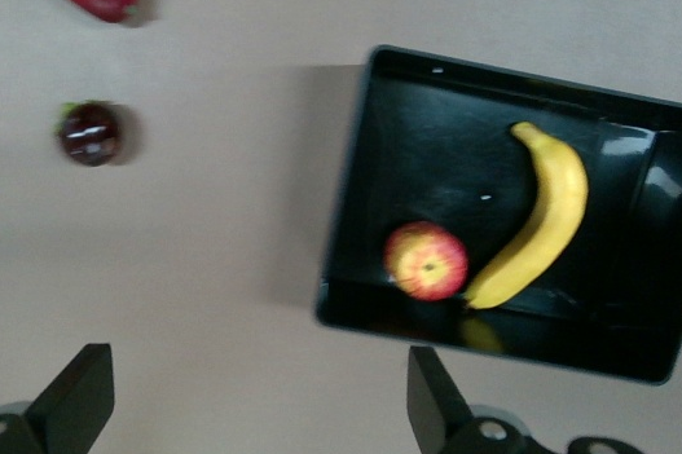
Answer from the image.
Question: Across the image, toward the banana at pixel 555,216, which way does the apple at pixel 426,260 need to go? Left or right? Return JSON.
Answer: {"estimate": "right"}

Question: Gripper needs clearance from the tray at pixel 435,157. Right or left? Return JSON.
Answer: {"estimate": "left"}

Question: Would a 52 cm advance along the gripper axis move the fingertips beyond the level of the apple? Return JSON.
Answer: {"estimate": true}

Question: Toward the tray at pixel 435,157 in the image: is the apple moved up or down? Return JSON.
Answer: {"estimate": "up"}

